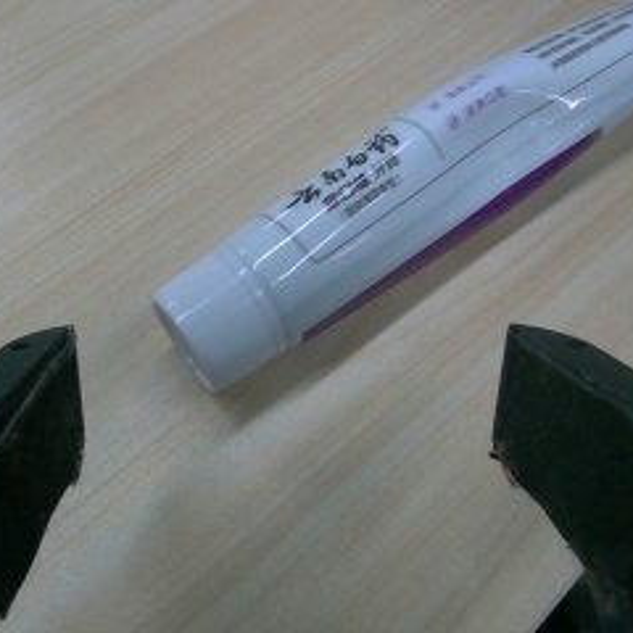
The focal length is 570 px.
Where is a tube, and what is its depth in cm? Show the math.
Position in the image: (476, 146)
Opposite edges: (423, 98), (500, 212)
Size in the image = √((500 − 423)² + (212 − 98)²) = 138 px
Real size ≈ 3.5 cm
Depth = focal length × real size ÷ size in the image = 570 × 3.5 ÷ 138 = 14.5 cm
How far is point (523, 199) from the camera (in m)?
0.150
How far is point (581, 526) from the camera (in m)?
0.075
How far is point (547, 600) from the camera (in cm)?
11.4
